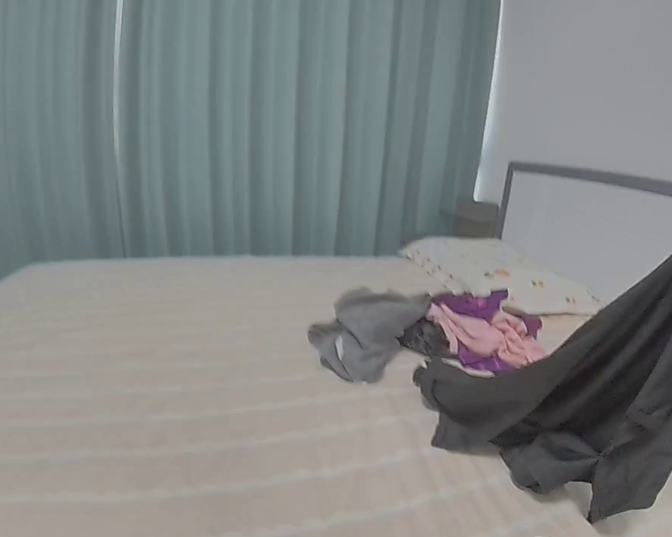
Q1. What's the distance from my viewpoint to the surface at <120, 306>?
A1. 92.8cm.

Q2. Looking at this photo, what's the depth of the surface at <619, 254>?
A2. 102.6cm.

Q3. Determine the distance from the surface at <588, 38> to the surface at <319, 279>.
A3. 128.5cm.

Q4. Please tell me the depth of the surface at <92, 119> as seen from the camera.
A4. 155.8cm.

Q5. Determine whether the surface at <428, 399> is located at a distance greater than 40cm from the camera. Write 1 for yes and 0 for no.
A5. 1

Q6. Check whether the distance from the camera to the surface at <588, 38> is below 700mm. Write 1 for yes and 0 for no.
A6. 0

